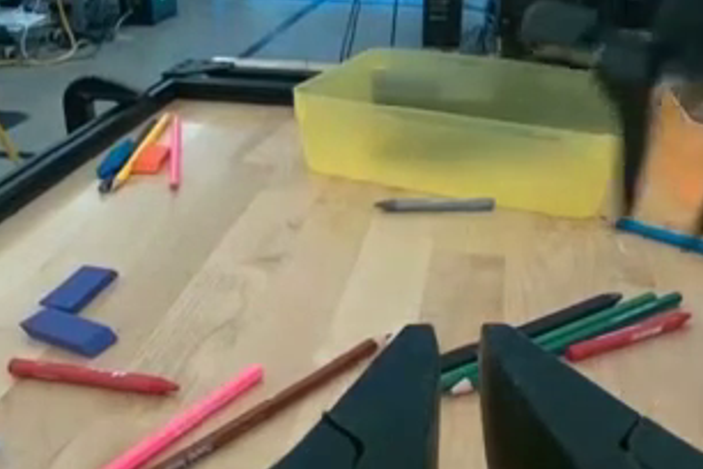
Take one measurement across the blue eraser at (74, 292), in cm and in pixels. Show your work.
Actual size ≈ 4.1 cm
Opposite edges: (55, 309), (107, 266)
Apparent size = √((107 - 55)² + (309 - 266)²) = 67 px
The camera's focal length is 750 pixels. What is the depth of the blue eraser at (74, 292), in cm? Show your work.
Distance = focal length × actual size / apparent size = 750 × 4.1 / 67 = 45.9 cm
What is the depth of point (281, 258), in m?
0.480
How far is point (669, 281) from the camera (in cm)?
46.5
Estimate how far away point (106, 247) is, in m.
0.491
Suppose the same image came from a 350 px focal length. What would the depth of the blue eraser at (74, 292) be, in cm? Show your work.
Distance = focal length × actual size / apparent size = 350 × 4.1 / 67 = 21.4 cm
